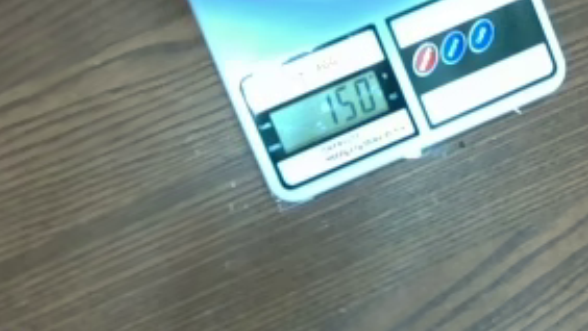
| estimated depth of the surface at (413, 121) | 31.4 cm |
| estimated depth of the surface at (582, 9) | 32.7 cm |
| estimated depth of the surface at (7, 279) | 33.7 cm |
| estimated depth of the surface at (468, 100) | 31.3 cm |
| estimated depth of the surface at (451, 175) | 32.8 cm |
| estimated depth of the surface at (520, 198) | 32.7 cm |
